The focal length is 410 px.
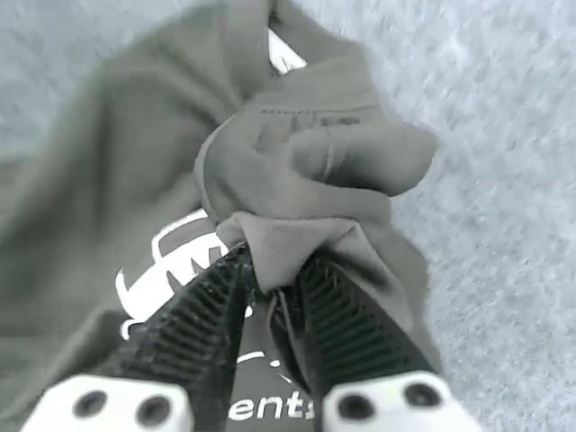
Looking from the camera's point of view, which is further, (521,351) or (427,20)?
(521,351)

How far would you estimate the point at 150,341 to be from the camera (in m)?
0.090

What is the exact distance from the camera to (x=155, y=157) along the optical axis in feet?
0.569

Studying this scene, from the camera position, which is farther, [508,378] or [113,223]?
[508,378]

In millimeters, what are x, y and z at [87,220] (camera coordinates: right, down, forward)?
(-82, 4, 171)

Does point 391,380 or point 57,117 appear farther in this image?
point 57,117

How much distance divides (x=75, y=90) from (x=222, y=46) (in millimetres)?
72

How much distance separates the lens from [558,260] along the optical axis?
0.237 m

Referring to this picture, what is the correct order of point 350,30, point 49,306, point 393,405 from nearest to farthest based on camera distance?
point 393,405, point 49,306, point 350,30

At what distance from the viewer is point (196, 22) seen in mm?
174

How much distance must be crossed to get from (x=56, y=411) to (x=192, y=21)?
0.510 ft

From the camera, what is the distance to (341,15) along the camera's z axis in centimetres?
19.0

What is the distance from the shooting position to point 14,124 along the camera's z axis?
185 mm

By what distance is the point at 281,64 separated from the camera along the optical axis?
0.593 feet

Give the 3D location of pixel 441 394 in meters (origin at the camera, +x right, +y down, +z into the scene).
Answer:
(0.029, 0.034, 0.076)

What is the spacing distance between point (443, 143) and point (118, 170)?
0.514ft

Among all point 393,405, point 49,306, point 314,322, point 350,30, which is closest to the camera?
point 393,405

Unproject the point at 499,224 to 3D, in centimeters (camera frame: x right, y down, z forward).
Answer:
(11.9, 0.8, 22.5)

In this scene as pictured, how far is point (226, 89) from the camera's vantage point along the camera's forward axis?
0.175 metres

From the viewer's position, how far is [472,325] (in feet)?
0.767

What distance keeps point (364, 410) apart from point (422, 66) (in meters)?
0.174

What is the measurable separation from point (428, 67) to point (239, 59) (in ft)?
0.309

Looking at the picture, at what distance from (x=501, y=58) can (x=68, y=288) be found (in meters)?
0.231
